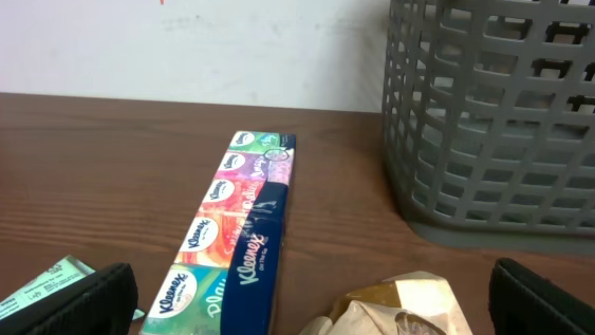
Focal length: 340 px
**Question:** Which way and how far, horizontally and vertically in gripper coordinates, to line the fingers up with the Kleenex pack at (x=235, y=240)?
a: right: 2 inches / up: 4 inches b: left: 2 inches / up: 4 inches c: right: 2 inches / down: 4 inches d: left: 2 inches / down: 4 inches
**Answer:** d: left: 2 inches / down: 4 inches

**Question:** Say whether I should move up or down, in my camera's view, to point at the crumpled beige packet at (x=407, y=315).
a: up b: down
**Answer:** b: down

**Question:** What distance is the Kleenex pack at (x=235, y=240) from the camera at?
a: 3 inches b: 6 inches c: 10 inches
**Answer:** c: 10 inches

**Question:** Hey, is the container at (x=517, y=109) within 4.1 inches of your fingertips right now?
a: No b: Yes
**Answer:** a: No

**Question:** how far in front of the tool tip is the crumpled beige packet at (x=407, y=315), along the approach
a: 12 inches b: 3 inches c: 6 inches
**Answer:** b: 3 inches

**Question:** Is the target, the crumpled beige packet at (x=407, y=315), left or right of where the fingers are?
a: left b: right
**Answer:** b: right

